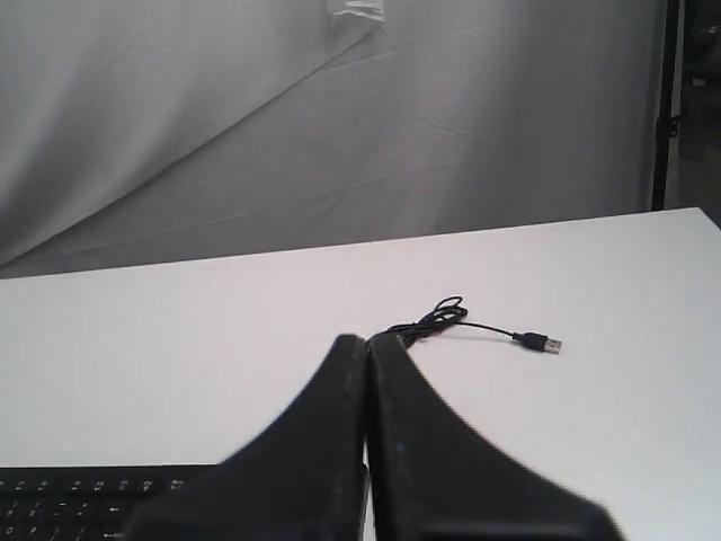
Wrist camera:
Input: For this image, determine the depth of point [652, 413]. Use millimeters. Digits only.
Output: 412
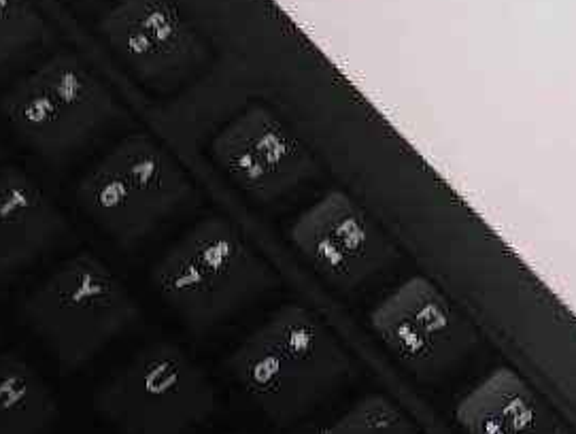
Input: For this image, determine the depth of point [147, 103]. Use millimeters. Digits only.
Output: 176
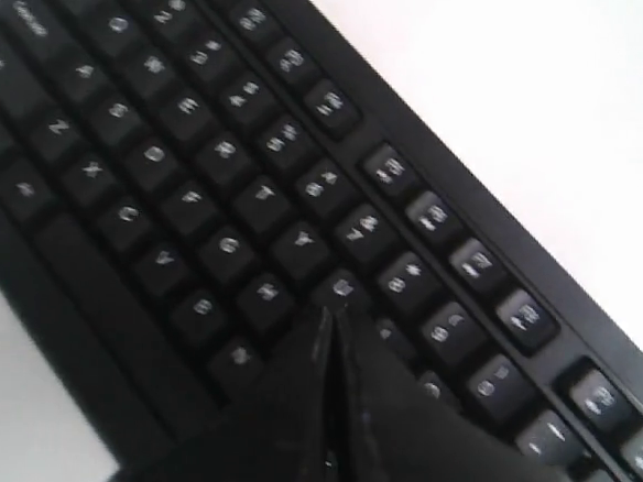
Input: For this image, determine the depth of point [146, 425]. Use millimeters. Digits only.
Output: 173
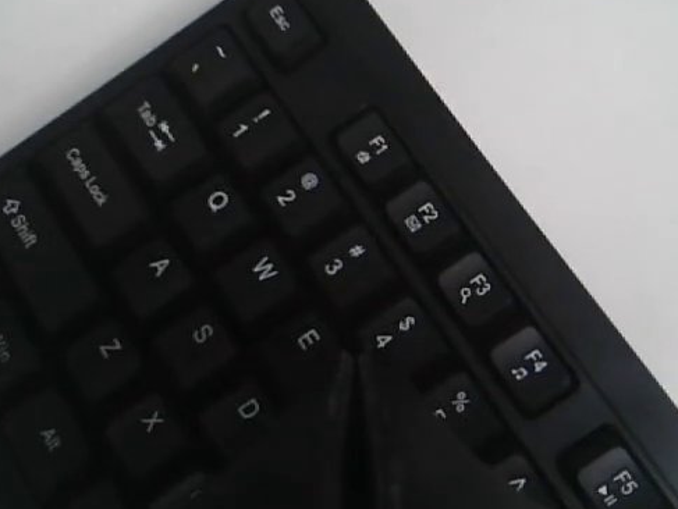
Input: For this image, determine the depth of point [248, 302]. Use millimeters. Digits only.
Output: 153
